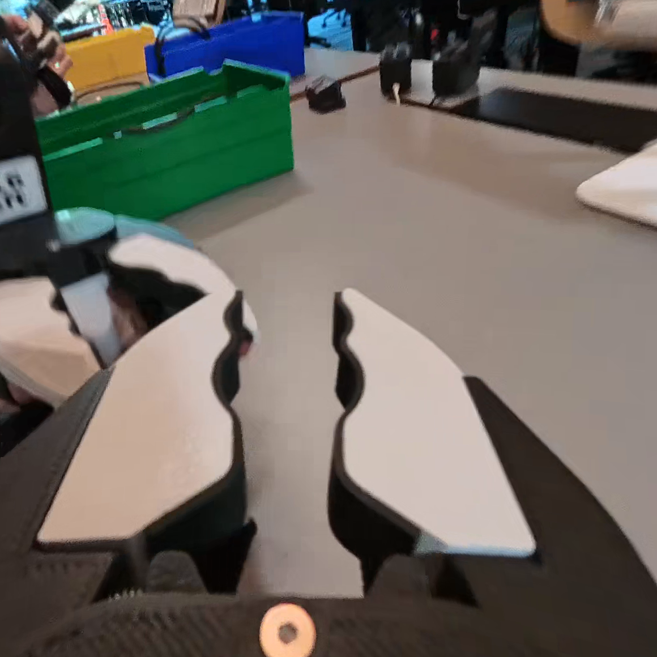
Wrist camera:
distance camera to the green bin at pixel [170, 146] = 461 millimeters
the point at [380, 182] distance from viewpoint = 493 millimeters
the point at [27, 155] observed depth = 201 millimeters
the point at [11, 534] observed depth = 61 millimeters
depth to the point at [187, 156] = 479 millimeters
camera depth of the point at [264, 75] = 540 millimeters
